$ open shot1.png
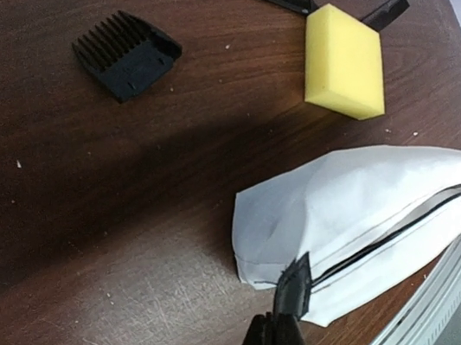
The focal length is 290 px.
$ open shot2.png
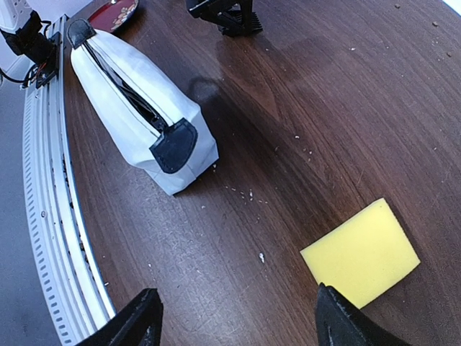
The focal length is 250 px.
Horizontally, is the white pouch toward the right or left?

Left.

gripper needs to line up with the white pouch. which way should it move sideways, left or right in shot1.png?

Right.

